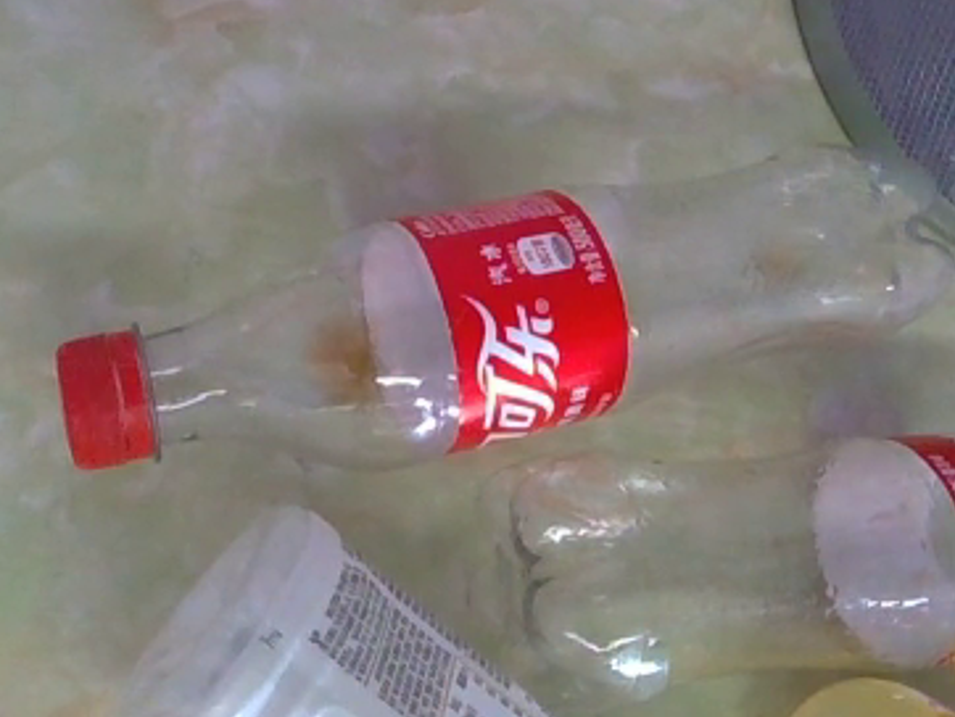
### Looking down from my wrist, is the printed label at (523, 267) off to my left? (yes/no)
no

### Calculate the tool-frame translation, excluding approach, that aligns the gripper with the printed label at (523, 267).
right: 0.7 inches and down: 2.2 inches

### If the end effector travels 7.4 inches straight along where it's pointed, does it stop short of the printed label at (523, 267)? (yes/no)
no

